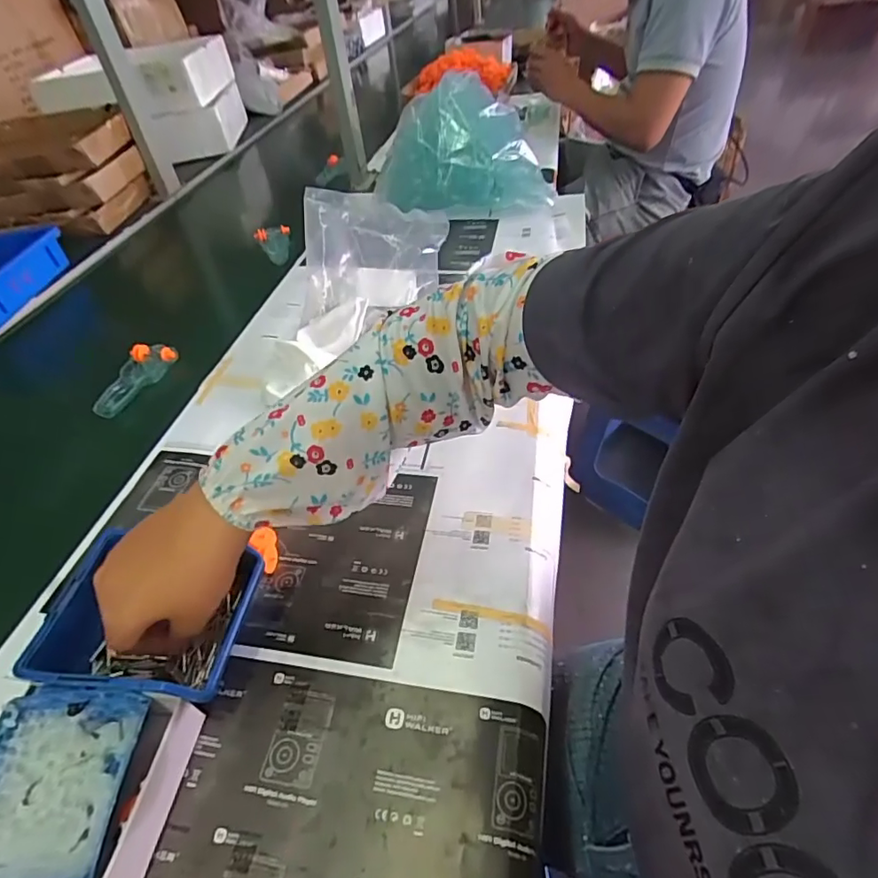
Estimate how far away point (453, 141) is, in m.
0.803
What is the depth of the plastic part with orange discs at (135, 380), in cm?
65.3
